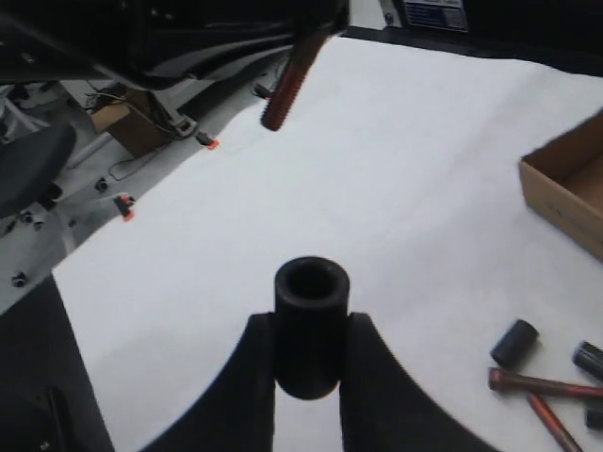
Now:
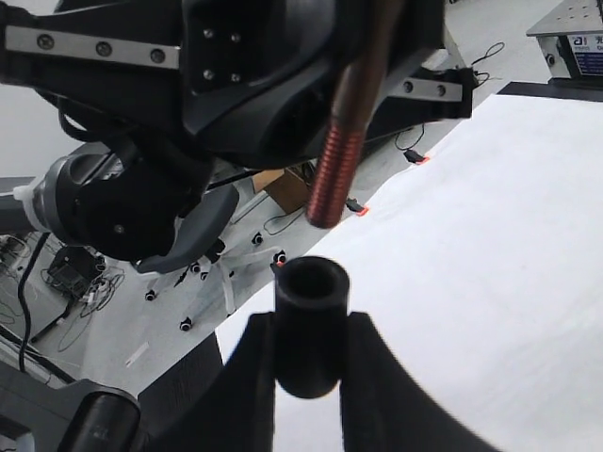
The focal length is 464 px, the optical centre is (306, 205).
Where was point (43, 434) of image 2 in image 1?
out of view
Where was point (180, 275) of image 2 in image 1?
[7, 225]
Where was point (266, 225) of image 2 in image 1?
[111, 170]
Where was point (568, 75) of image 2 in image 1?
[399, 25]
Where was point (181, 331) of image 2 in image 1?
[14, 288]
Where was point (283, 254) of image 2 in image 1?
[131, 200]
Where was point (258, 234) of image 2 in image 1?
[102, 180]
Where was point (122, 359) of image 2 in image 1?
out of view
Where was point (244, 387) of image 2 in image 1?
on the gripper
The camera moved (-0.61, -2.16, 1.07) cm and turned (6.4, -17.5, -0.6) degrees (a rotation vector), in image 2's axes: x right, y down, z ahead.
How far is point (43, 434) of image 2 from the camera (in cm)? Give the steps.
In image 1: out of view, so can't triangulate
Depth by eye ≈ 42.7 cm
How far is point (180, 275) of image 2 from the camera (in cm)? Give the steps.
In image 1: (7, 225)
Lens distortion: small
Corrected for the turn = (7, 225) rotated by (-6.4, 17.5, 0.6) degrees = (177, 270)
Shift in y = 270 - 275 = -5 px, too small to triangulate
Depth by eye ≈ 318.6 cm
